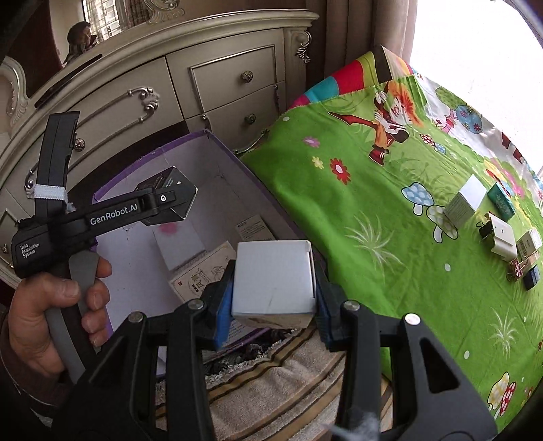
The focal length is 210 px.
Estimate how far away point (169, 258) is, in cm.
27.8
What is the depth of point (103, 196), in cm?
26.9
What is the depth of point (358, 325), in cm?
6.3
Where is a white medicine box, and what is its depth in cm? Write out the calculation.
Position in the image: (274, 276)
Edge pixels: (233, 284), (315, 284)
Size in the image = 315 - 233 = 82 px
Real size ≈ 4.0 cm
Depth = focal length · real size / size in the image = 210 · 4.0 / 82 = 10.2 cm
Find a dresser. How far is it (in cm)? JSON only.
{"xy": [225, 74], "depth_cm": 34.8}
